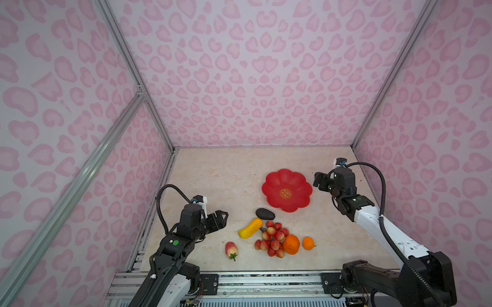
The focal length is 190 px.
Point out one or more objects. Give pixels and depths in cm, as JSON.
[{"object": "yellow squash", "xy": [245, 233], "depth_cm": 84.1}, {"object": "small orange tangerine", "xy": [308, 243], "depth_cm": 81.1}, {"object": "red lychee bunch", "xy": [274, 236], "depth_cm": 79.6}, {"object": "orange persimmon", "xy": [291, 243], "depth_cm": 79.2}, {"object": "red-yellow strawberry", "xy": [231, 250], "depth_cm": 79.2}, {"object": "red flower-shaped fruit bowl", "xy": [288, 191], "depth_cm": 102.3}]
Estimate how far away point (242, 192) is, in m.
1.025
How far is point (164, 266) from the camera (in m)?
0.497
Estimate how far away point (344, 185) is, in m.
0.630
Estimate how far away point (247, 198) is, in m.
0.994
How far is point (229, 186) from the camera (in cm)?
105.3
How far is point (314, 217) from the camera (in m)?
0.930
